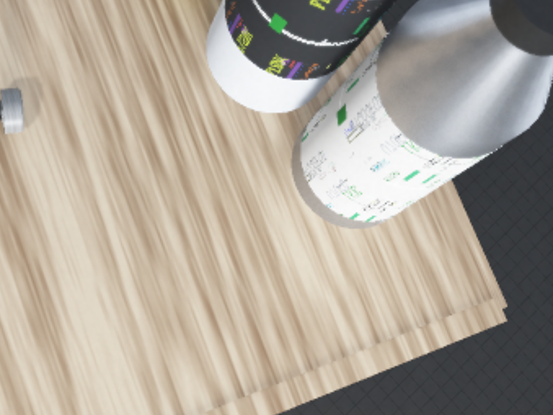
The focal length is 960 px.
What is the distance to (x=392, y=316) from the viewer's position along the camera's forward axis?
1.421 ft

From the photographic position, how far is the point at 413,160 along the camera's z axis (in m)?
0.35

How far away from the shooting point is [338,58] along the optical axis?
392 millimetres

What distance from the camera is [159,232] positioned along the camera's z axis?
414 mm

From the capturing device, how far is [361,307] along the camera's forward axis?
0.43 m

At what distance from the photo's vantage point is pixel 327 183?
1.334 feet

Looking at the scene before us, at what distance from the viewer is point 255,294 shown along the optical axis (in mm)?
419

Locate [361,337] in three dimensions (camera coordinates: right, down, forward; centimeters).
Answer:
(3.7, 5.7, 42.7)

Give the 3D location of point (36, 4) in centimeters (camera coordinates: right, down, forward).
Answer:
(-10.8, -9.2, 42.5)

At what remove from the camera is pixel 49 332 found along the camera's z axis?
39.1 cm

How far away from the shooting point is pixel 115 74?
0.43 meters
